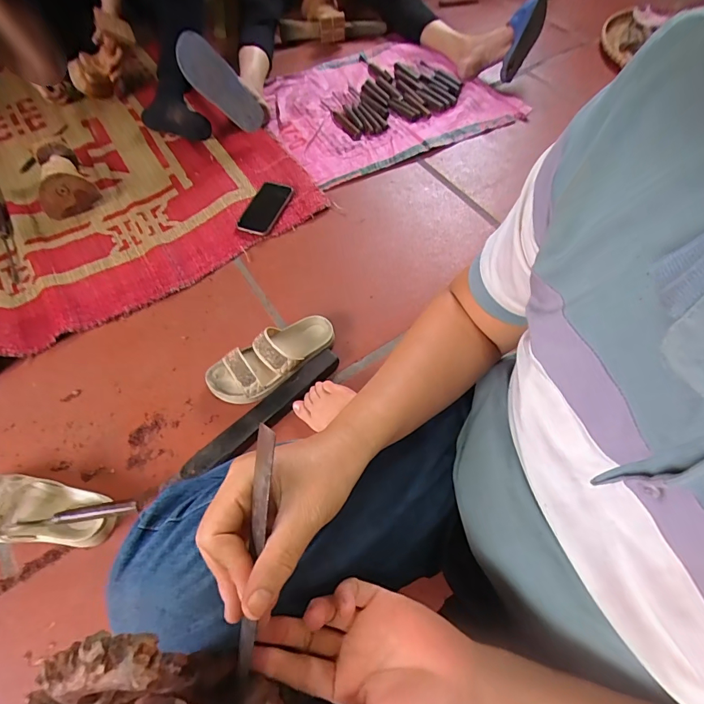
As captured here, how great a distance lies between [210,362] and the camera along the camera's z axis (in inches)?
28.46

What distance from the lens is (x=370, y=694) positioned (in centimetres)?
26.1

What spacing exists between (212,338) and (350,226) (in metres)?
0.369

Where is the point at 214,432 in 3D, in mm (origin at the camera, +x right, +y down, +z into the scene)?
(-224, 130, 665)

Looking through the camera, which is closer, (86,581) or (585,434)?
(585,434)

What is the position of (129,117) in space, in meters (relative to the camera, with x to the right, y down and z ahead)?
(-0.559, -0.587, 1.026)

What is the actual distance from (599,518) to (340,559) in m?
0.185

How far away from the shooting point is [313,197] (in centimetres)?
89.2

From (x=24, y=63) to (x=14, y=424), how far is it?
0.950 metres

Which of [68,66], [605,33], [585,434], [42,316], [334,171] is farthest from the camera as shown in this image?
[605,33]

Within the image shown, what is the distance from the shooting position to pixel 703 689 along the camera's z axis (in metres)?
0.189

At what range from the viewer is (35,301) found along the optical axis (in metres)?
0.763

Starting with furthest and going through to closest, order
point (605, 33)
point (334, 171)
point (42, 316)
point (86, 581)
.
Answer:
point (605, 33), point (334, 171), point (42, 316), point (86, 581)

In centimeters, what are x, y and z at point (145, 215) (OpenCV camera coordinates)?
(-44.4, -29.4, 87.8)

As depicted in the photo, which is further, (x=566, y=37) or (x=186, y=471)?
(x=566, y=37)

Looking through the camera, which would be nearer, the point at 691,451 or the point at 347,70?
the point at 691,451

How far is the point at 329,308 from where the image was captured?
0.757 meters

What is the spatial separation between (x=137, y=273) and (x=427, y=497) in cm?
73.0

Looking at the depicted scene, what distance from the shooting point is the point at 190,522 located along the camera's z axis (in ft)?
1.003

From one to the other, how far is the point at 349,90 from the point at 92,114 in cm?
64.4

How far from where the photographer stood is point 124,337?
731mm

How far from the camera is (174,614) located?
0.901ft

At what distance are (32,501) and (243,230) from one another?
1.935ft
